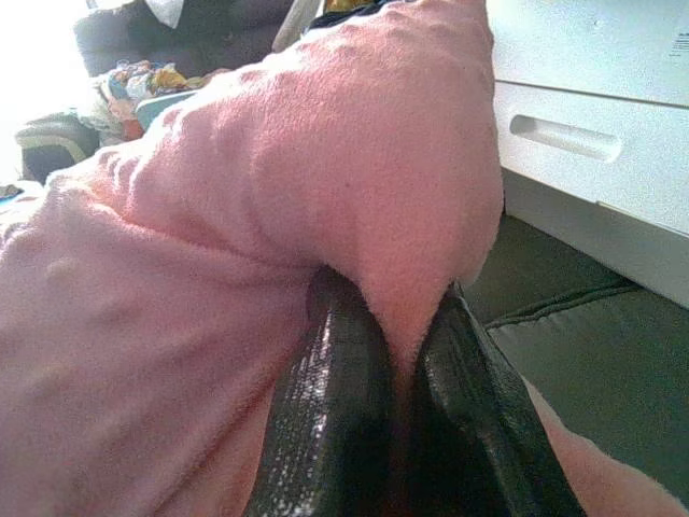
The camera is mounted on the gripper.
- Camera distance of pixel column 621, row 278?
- About 0.498 meters.
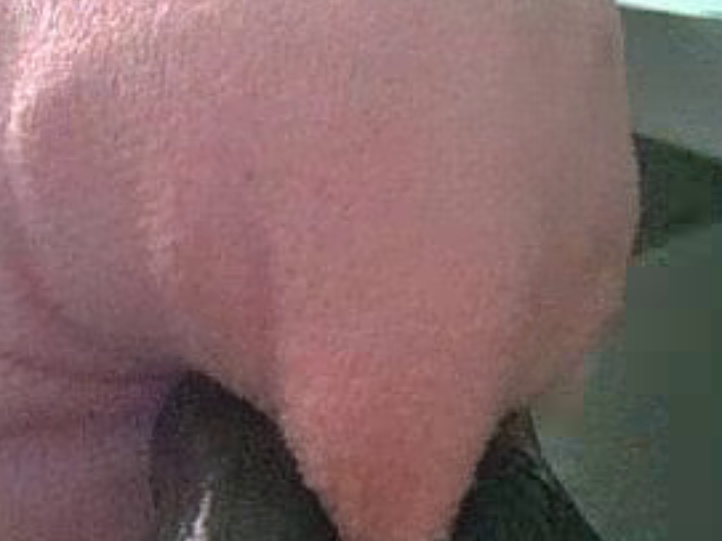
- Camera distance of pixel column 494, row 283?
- About 0.073 meters.
